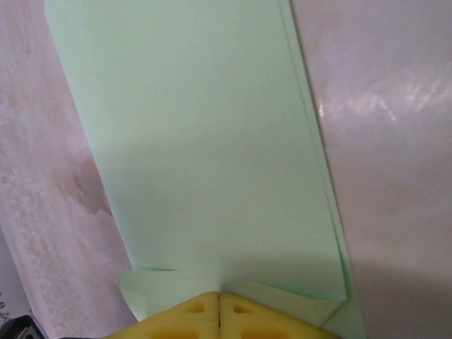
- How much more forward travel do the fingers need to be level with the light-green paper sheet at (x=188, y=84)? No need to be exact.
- 11 millimeters
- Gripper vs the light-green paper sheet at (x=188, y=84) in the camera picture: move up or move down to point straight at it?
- up
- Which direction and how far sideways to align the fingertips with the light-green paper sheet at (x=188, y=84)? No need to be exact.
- left 7 millimeters
